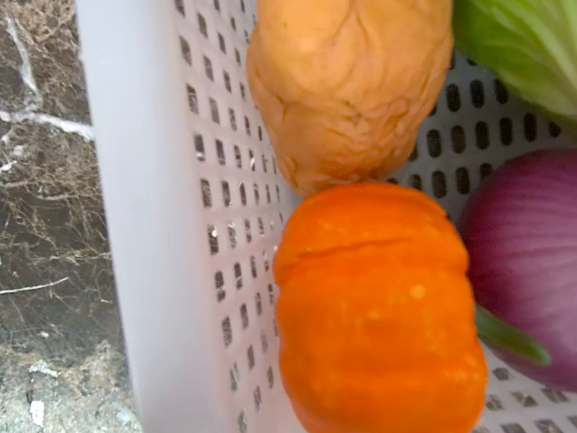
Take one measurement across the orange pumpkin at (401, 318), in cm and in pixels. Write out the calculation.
Actual span ~ 4.9 cm
Edge pixels: (280, 337), (475, 308)
Apparent span = sqrt((475 - 280)**2 + (337 - 308)**2) = 197 px
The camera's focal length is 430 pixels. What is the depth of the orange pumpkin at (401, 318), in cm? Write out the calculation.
Depth = focal length * actual span / apparent span = 430 * 4.9 / 197 = 10.7 cm
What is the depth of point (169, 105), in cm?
8.8
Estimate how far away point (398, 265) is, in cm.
10.5
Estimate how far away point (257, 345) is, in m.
0.116
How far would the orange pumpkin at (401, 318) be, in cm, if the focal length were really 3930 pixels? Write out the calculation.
Depth = focal length * actual span / apparent span = 3930 * 4.9 / 197 = 97.8 cm
